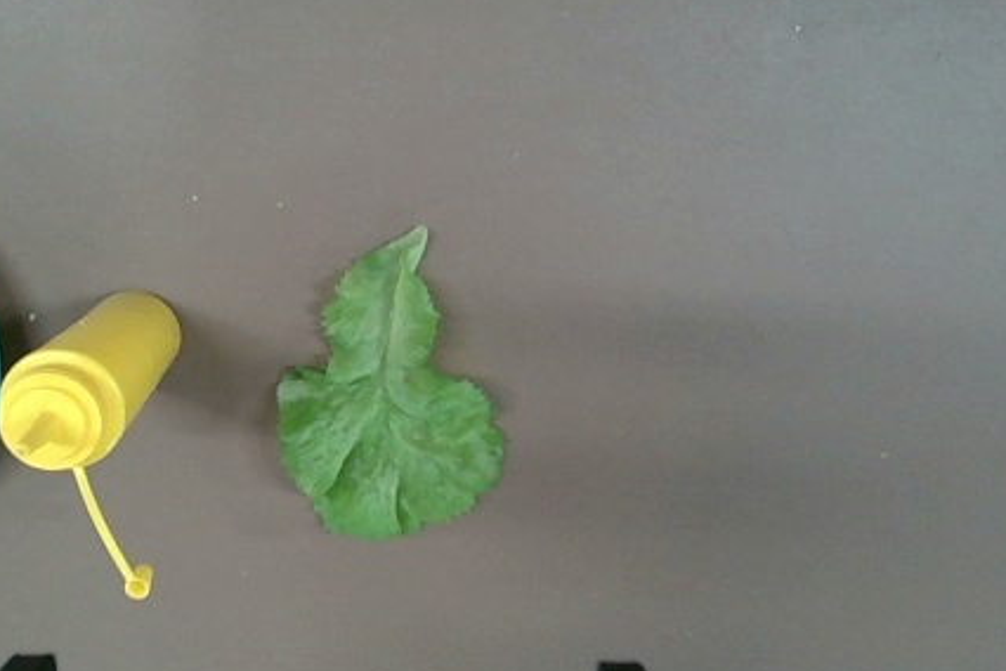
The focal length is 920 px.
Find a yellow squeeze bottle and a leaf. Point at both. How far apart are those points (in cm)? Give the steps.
Yellow squeeze bottle: at (76, 391), depth ≈ 33.3 cm
Leaf: at (393, 445), depth ≈ 49.3 cm
Offset in the image plane ≈ 12.1 cm
Depth offset = 49.3 − 33.3 = 16.0 cm
Straight-line distance = √(offset in the image plane² + depth offset²) = √(12.1² + 16.0²) = 20.1 cm
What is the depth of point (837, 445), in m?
0.519
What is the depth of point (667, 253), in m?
0.485
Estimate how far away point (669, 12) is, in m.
0.454
